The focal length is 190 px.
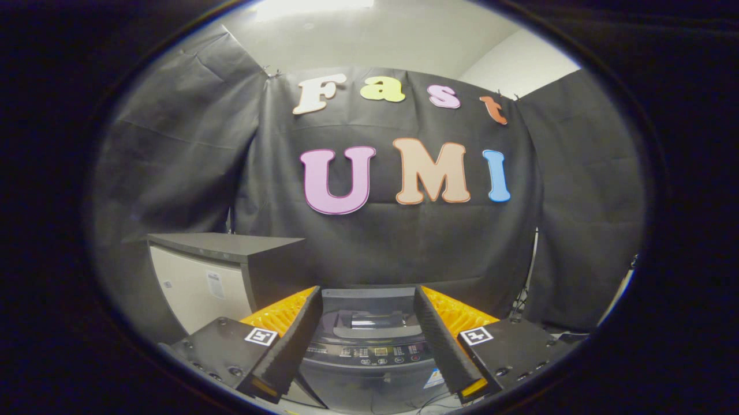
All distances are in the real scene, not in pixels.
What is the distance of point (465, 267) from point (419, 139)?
0.720m

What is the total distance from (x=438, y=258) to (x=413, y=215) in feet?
0.829

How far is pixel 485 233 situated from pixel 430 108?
782 millimetres

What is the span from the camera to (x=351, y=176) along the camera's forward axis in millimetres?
759

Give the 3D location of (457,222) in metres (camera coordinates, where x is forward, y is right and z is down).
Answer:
(0.789, 0.375, 0.036)

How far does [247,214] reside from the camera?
718 millimetres

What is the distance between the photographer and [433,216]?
78.0cm

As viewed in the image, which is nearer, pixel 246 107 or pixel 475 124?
pixel 246 107

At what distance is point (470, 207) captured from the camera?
0.797 metres

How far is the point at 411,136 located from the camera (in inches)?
30.97

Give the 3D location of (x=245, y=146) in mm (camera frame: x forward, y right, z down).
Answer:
(711, -626, -385)

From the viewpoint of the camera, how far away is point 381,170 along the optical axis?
0.764m

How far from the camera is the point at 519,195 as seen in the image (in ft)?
2.702

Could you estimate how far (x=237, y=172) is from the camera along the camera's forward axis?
712 mm

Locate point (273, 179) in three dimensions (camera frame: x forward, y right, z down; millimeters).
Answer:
(738, -439, -181)

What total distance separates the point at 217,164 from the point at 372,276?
909 mm

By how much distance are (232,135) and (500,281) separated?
1.626m

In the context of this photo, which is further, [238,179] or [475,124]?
[475,124]

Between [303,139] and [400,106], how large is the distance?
20.12 inches

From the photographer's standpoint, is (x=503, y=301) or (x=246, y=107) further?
(x=503, y=301)

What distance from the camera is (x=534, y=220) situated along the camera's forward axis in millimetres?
829
